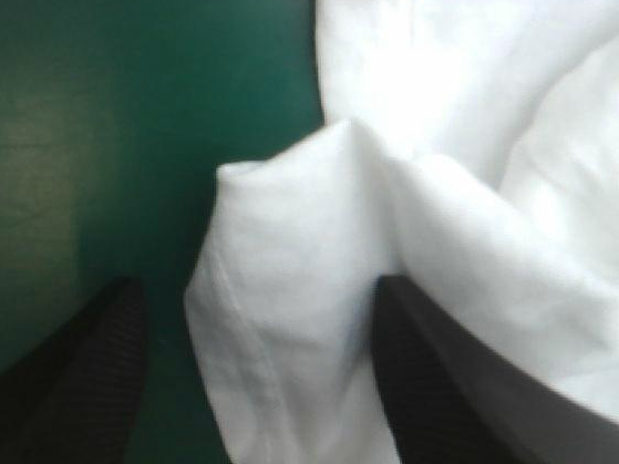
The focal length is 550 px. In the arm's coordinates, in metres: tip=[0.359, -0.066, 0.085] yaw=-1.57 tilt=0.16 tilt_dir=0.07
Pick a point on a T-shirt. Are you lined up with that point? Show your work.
T-shirt: at (287, 233)
Where the gripper would land: (267, 314)
Offset right in the picture ≈ 0.004 m
Offset up in the picture ≈ 0.021 m
Picture right, in the arm's axes = (cos(yaw), sin(yaw)) = (cos(-1.57), sin(-1.57)) = (0.001, -1.000)
Picture up, in the arm's axes = (-sin(yaw), cos(yaw)) = (1.000, 0.001)
Move = offset right × picture right + offset up × picture up = 0.004 × (0.001, -1.000) + 0.021 × (1.000, 0.001) = (0.021, -0.004) m
New position = tip + move = (0.359, -0.066) + (0.021, -0.004) = (0.380, -0.070) m
Distance to move = √(0.021² + (-0.004)²) = 0.021 m
Lined up (within 0.02 m)? 0.021 ≥ 0.02, so no
